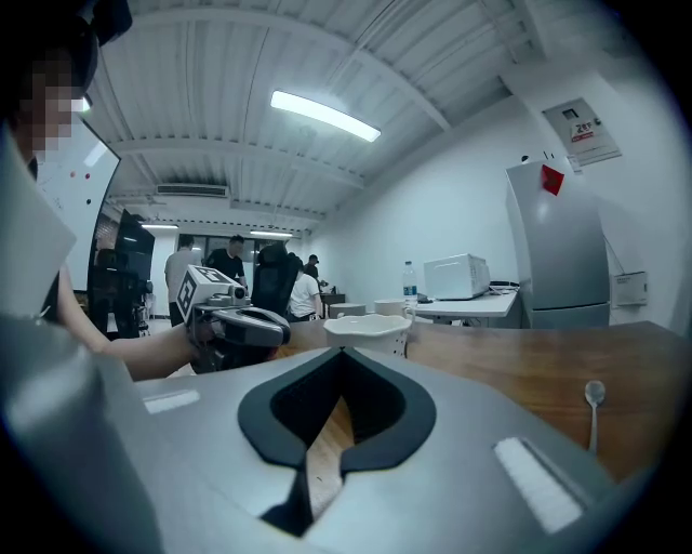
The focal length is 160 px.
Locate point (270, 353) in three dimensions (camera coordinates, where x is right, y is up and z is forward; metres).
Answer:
(-0.100, -0.107, 0.193)

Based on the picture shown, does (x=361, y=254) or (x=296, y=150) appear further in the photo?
(x=361, y=254)

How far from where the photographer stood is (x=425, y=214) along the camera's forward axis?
76.87 inches

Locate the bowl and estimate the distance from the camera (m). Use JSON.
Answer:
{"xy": [370, 325], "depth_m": 0.209}

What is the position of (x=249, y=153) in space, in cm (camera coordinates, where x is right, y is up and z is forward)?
(-133.6, 166.1, 175.4)

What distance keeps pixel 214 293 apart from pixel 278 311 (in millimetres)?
756

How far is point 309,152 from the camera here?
6.870 ft

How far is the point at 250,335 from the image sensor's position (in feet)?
0.518

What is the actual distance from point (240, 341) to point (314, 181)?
3.158 metres

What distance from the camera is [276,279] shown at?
3.275ft

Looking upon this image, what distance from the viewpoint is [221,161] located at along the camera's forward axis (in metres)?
1.937

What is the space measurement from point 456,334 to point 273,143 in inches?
110.90

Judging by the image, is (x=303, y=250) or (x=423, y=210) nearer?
(x=423, y=210)

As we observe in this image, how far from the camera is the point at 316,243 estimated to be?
4.088m

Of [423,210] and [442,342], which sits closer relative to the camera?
[442,342]

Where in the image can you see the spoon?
(593,403)

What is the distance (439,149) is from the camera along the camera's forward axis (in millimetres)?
1739

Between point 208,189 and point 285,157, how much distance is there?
1.724 m

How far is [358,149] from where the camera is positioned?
2.098 meters
